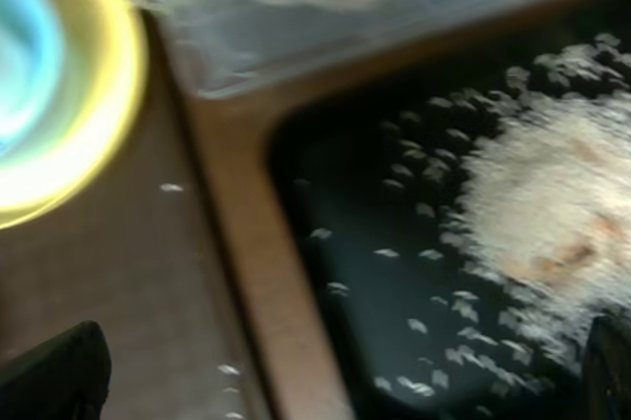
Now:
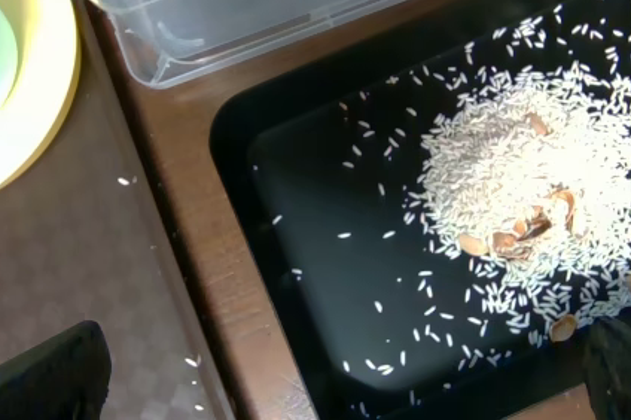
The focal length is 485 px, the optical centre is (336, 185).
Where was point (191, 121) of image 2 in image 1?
[241, 132]
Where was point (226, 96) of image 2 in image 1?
[276, 109]
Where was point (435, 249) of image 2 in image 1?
[471, 270]
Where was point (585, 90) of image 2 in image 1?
[627, 118]
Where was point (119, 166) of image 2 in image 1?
[171, 175]
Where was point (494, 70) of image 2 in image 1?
[538, 96]
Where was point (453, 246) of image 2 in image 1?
[489, 268]
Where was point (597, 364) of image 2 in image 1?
on the gripper
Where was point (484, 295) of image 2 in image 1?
[519, 318]
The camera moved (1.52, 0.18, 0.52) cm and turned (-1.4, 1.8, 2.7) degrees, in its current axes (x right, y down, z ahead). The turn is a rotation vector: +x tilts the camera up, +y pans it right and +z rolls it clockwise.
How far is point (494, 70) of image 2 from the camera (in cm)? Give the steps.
In image 1: (538, 96)
Lens distortion: small
Corrected for the turn = (538, 96) rotated by (1.4, -1.8, -2.7) degrees = (517, 76)
Disparity in x = 517 - 494 = 23 px
Pixels from centre = 517 - 336 = 181 px
Depth = (focal length × move right - pixels from centre × move ahead) / disparity = (485 × 1.52 - 181 × 0.52) / 23 = (737.2 - 94.12) / 23 = 643.08 / 23 = 28.0 cm
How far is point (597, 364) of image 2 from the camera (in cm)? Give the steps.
In image 1: it moves with the camera, so can't triangulate
Depth ≈ 8.6 cm
